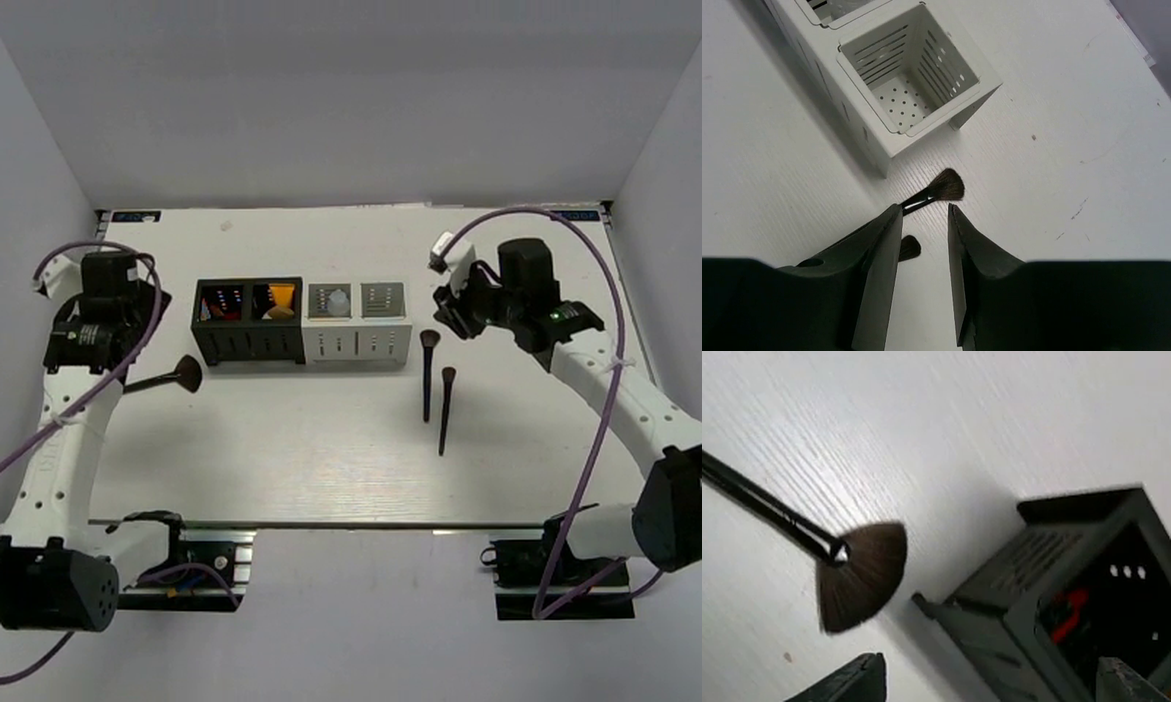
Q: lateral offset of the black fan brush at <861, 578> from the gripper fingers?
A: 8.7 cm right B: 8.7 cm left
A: B
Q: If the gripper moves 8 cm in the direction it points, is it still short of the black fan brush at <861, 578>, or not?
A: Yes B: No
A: A
